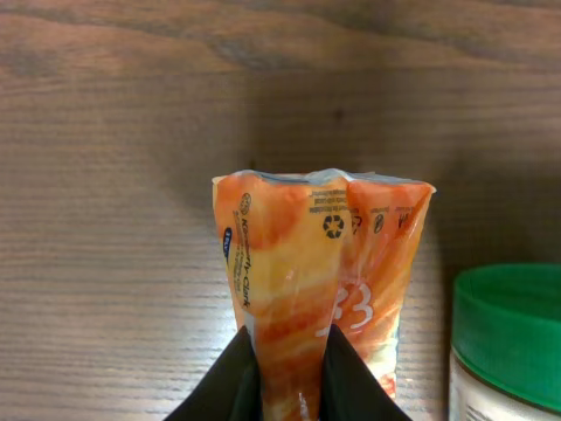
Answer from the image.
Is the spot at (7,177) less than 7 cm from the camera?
No
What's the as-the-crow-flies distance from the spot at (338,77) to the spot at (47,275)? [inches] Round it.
About 6 in
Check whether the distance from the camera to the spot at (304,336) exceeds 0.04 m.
Yes
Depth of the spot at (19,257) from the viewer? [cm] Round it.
About 15 cm
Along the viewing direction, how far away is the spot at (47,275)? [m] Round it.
About 0.15 m
